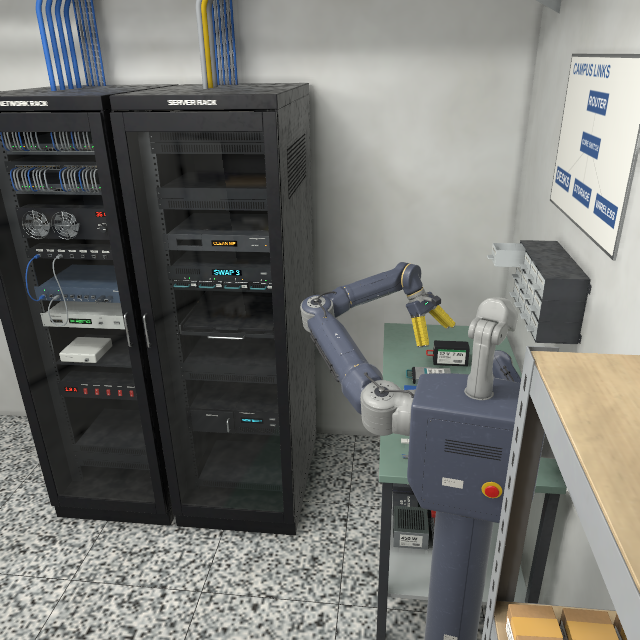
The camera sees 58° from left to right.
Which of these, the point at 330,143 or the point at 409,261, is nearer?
the point at 330,143

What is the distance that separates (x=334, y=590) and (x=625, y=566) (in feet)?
7.677

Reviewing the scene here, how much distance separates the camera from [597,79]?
1.767 m

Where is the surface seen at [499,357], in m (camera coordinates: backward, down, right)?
(-2.063, 0.134, 0.642)

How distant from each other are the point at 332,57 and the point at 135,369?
5.472 ft

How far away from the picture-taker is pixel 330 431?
3.539 meters

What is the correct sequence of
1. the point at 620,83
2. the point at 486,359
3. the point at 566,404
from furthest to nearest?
the point at 620,83, the point at 486,359, the point at 566,404

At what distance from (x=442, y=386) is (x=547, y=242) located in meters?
0.998

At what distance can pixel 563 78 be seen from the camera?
214.8 cm

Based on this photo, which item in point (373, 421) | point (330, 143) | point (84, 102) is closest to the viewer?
point (373, 421)

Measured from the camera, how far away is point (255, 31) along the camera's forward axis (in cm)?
265.4

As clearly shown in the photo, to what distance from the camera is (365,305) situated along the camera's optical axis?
3162mm

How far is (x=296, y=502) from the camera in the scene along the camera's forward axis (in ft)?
9.118

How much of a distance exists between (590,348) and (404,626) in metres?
1.385

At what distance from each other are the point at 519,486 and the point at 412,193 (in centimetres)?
227.6

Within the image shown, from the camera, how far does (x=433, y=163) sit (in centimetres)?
280.7

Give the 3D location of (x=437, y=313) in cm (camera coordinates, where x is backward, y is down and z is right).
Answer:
(-197.6, -2.2, 40.2)

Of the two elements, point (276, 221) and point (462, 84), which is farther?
point (462, 84)

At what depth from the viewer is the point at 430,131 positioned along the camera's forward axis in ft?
9.014

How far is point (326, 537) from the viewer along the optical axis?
9.143ft

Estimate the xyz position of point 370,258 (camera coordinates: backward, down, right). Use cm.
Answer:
(-304.6, -32.5, 26.7)

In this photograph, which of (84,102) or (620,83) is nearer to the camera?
(620,83)

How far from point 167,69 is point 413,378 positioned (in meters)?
1.864
